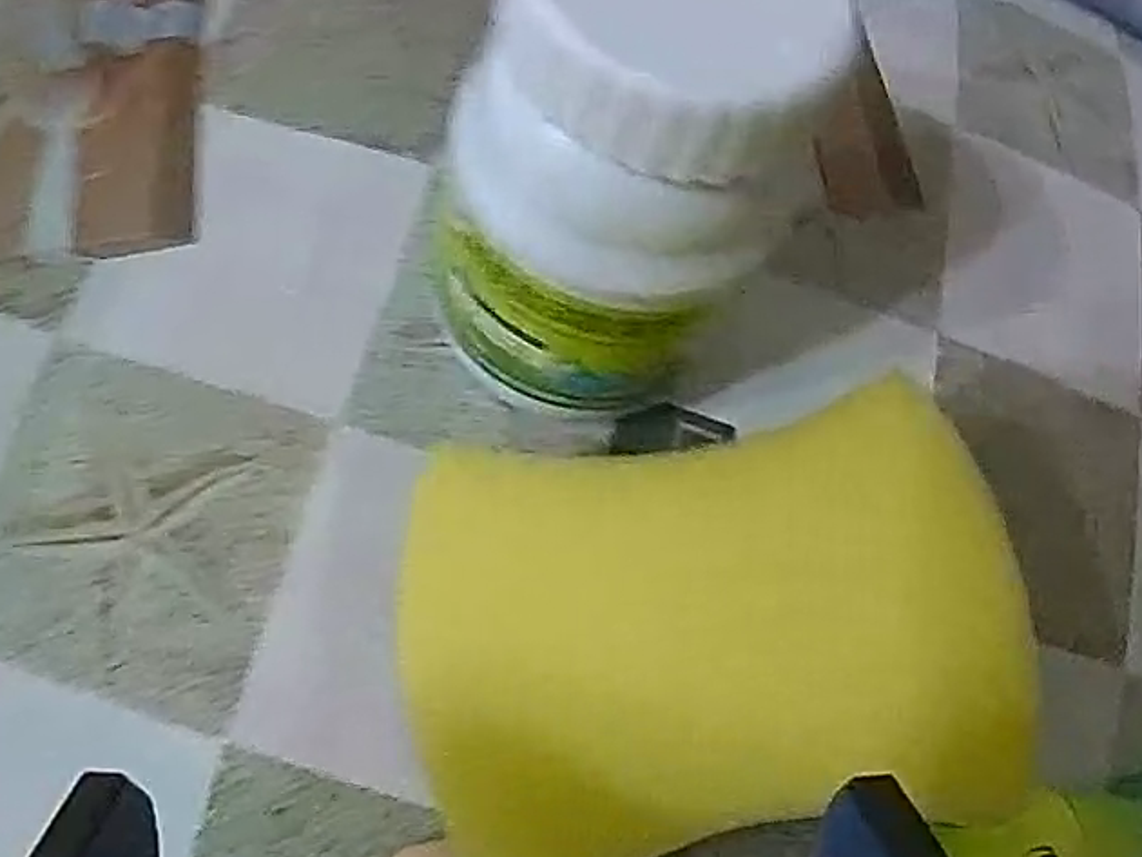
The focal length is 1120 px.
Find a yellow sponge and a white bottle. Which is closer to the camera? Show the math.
Yellow sponge: at (660, 651), depth ≈ 15.7 cm
White bottle: at (669, 38), depth ≈ 13.6 cm
Comparison: 13.6 < 15.7
Answer: white bottle
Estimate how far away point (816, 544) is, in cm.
15.9
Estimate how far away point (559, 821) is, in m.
0.161
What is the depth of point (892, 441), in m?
0.169
